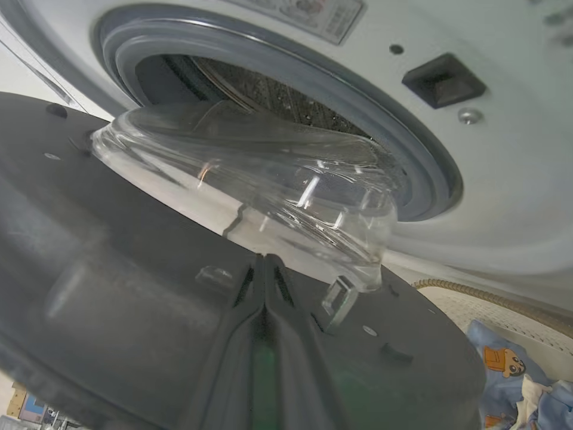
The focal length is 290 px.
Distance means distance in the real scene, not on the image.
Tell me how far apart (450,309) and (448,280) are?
0.080m

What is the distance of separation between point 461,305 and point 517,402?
0.142 meters

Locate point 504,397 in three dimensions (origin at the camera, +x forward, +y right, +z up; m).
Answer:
(0.369, 0.259, -0.217)

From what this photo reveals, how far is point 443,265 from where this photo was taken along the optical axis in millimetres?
360

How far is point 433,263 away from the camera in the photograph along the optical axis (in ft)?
1.210

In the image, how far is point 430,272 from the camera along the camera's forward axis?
0.427m

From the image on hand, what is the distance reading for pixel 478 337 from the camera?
0.449 meters

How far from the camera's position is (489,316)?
1.480 ft

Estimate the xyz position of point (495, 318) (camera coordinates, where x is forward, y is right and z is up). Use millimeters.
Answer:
(446, 295, -146)

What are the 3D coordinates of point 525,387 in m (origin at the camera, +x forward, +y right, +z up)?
(0.324, 0.249, -0.180)

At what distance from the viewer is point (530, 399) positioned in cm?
31.3

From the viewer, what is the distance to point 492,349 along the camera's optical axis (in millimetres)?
418

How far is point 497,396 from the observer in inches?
14.62

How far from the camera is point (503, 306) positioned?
37.8cm
